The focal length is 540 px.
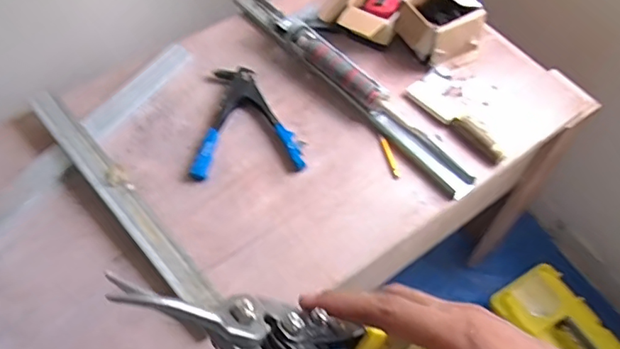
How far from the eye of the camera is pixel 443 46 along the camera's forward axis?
3.371 feet

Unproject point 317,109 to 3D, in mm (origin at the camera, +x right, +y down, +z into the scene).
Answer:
(14, -124, 1019)

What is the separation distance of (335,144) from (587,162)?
2.977 feet

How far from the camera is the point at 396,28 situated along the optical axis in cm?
104.8

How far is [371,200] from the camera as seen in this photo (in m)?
0.918

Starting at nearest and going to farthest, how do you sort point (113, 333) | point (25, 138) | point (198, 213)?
point (113, 333) < point (198, 213) < point (25, 138)

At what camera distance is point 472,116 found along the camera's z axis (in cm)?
102.3

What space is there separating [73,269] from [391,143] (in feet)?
1.887

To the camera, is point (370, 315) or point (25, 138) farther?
point (25, 138)

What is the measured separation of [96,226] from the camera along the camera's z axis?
0.883 m

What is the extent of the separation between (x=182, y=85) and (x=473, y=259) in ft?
3.366

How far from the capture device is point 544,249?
1.646 metres

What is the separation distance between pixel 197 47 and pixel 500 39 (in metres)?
0.634

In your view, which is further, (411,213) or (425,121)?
(425,121)

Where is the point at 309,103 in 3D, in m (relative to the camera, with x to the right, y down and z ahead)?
(-0.001, -0.137, 1.026)

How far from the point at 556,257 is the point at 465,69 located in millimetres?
861

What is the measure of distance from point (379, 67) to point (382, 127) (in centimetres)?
15.5

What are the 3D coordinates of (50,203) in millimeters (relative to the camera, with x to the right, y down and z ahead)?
(-434, 49, 894)

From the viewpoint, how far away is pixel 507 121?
1.021m

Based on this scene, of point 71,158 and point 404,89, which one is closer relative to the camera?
point 71,158

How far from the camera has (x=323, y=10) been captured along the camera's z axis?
1.174m

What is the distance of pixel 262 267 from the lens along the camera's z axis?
33.19 inches

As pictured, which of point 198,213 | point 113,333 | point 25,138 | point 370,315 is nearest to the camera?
point 370,315
